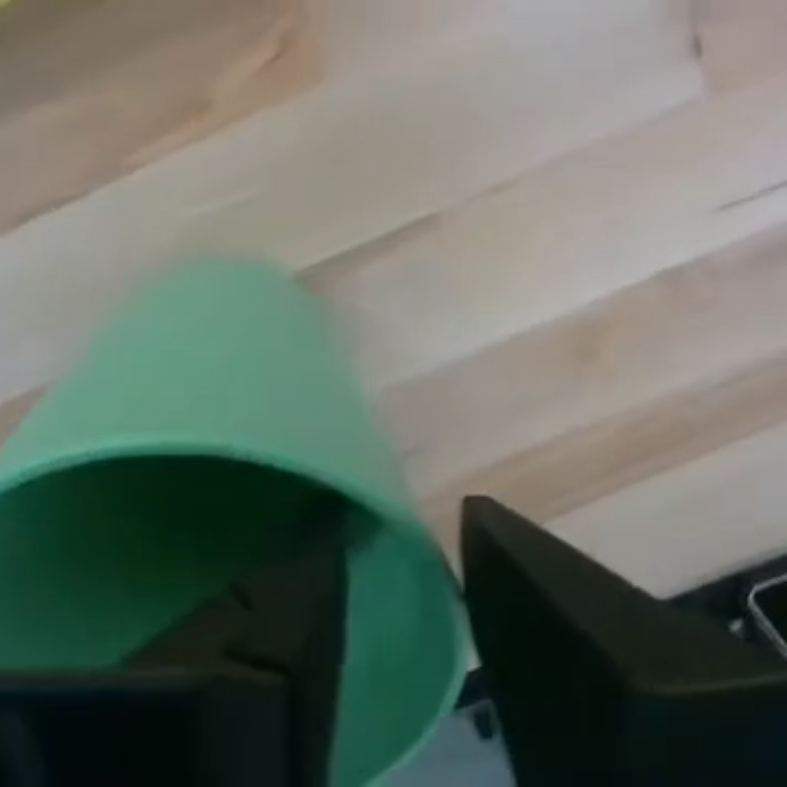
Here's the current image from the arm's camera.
Estimate how far the green cup at pixel (184,440) sits to the left or right of the gripper tips. Measure in meters. Reply in plain English.
=> Around 0.030 m to the left.
At what distance from the camera does the green cup at pixel (184,440) appear (meters)? Reply in plain English.
=> 0.091 m.
To line the tool tip up with the green cup at pixel (184,440), do you move up or down in the image? Reply in plain English.
=> Looks like up.
